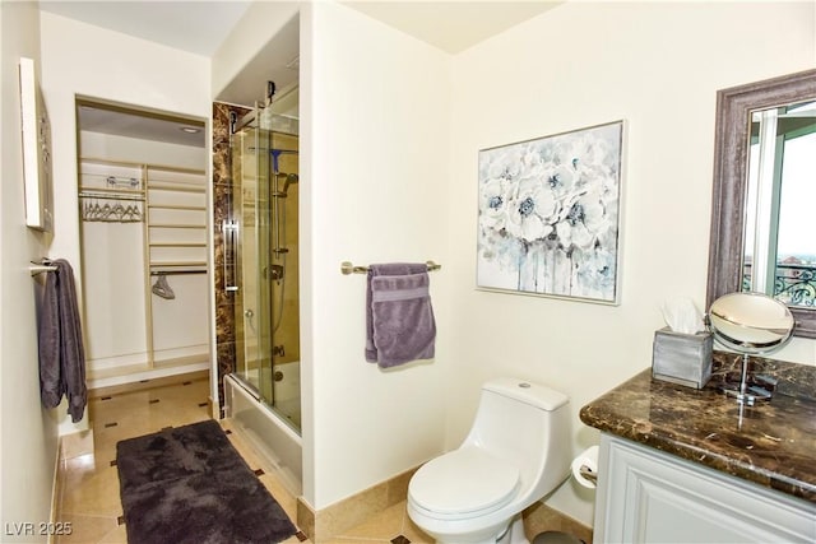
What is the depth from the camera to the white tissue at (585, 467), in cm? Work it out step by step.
Opposite edges: (592, 445), (590, 489)
True size across the view ≈ 15.6 cm
Size in pixels = √((592 - 590)² + (489 - 445)²) = 44 px
Focal length ≈ 410 px
Depth = focal length · true size / size in pixels = 410 · 15.6 / 44 = 145.4 cm
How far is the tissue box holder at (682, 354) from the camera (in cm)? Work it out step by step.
Opposite edges: (651, 358), (712, 358)
True size across the view ≈ 19.8 cm
Size in pixels = 712 - 651 = 61 px
Depth = focal length · true size / size in pixels = 410 · 19.8 / 61 = 133.1 cm
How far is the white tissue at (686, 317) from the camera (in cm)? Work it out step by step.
Opposite edges: (662, 315), (704, 315)
True size across the view ≈ 14.0 cm
Size in pixels = 704 - 662 = 42 px
Depth = focal length · true size / size in pixels = 410 · 14.0 / 42 = 136.7 cm
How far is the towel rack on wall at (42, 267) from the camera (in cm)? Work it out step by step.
Opposite edges: (29, 272), (56, 266)
True size across the view ≈ 11.1 cm
Size in pixels = √((56 - 29)² + (272 - 266)²) = 28 px
Depth = focal length · true size / size in pixels = 410 · 11.1 / 28 = 162.5 cm
